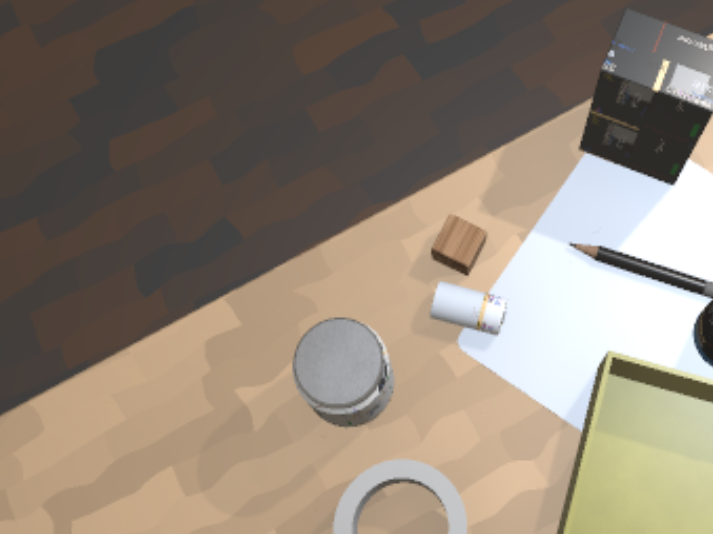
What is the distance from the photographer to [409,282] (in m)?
1.035

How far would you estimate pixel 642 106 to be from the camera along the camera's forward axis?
90.7cm

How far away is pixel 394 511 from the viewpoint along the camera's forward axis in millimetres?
986

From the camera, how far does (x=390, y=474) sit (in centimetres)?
94.7

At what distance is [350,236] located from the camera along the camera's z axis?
1050 millimetres

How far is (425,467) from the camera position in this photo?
3.102 ft

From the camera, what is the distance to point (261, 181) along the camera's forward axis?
1.842 m
